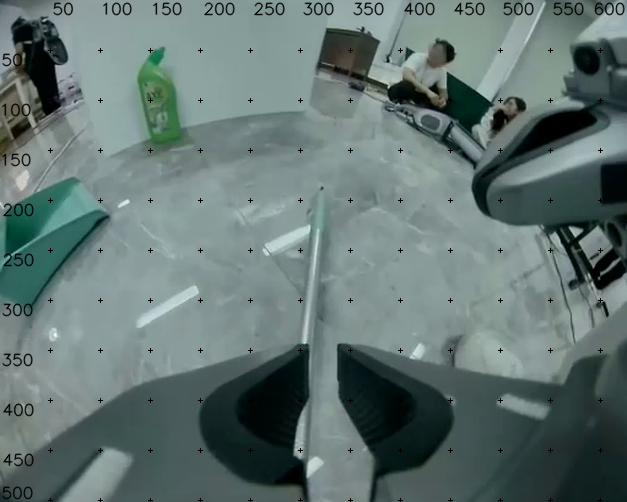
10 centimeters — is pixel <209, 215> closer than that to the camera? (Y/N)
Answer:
N.
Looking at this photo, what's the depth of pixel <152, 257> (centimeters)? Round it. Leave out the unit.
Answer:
21
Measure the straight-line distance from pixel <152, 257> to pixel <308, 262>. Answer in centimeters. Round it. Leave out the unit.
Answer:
21
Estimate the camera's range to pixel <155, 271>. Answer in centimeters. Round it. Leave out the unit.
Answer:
20
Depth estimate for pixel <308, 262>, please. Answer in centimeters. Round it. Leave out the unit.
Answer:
23
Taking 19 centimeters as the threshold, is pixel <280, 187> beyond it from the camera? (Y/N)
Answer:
Y.
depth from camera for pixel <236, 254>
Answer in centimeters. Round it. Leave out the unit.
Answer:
23
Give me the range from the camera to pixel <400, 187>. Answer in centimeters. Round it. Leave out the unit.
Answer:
42
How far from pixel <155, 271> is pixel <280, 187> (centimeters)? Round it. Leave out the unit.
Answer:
24
